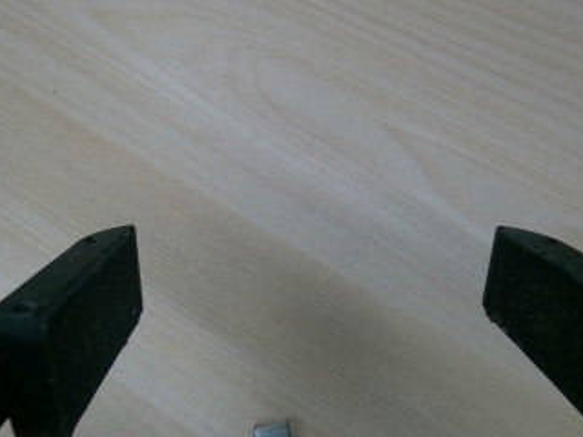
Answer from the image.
Input: how far the surface at <352, 66> from the surface at <562, 372>
Tell me briefly.
Output: Around 15.2 cm, point to point.
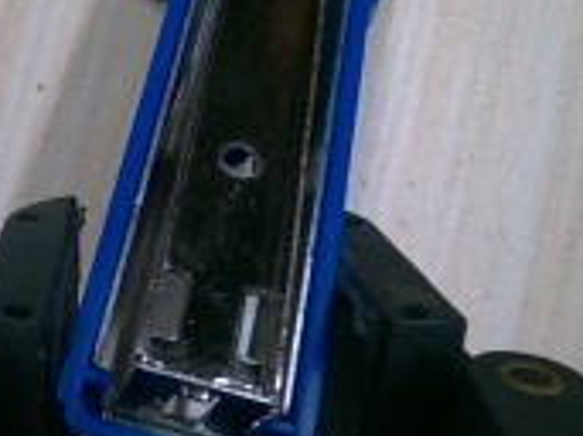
Input: how far the surface at <519, 270> from the surface at <100, 168>
Tell me briefly.
Output: Around 7.9 cm, point to point.
